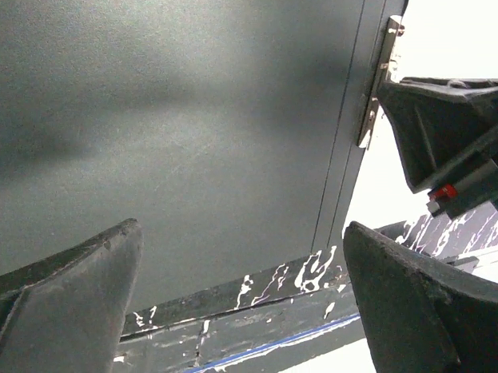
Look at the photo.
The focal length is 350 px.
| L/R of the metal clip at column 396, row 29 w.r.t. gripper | right |
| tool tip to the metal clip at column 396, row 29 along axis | 155 millimeters |
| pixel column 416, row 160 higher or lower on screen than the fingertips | higher |
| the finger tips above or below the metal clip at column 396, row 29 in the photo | below |
